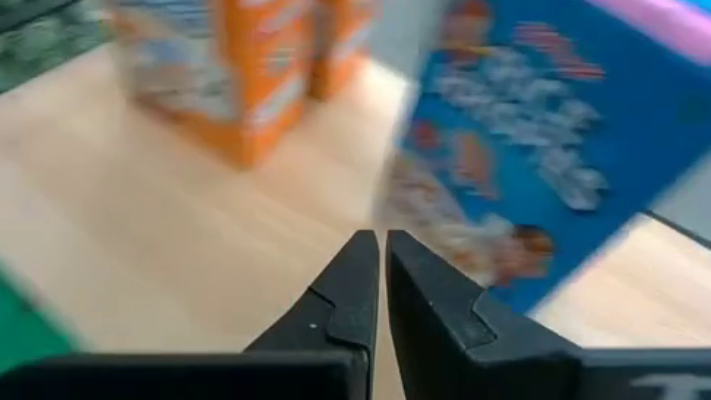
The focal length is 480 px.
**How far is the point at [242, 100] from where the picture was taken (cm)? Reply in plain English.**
Measured from the camera, the point at [242, 100] is 17.6 centimeters away.

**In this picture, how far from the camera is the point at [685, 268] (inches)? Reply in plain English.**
Seen from the camera, the point at [685, 268] lies at a depth of 8.6 inches.

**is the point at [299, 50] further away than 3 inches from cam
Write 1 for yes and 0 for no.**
1

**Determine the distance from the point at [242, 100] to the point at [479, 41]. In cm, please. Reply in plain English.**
The actual distance between the point at [242, 100] and the point at [479, 41] is close to 9.1 centimeters.

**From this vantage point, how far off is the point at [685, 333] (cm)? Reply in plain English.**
Relative to the camera, the point at [685, 333] sits at a depth of 19.9 centimeters.

